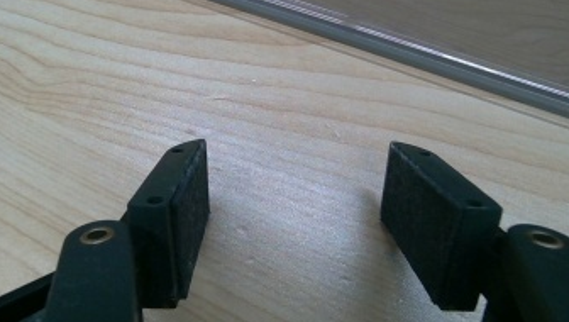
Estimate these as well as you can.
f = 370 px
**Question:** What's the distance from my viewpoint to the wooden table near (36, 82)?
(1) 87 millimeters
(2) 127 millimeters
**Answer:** 2

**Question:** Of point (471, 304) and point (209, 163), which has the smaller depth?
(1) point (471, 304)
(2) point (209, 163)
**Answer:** 1

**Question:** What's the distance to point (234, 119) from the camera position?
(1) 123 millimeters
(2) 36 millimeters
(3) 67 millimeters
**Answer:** 1

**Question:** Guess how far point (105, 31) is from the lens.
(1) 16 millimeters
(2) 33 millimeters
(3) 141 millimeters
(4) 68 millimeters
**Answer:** 3

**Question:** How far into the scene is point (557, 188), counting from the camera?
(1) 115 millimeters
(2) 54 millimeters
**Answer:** 1

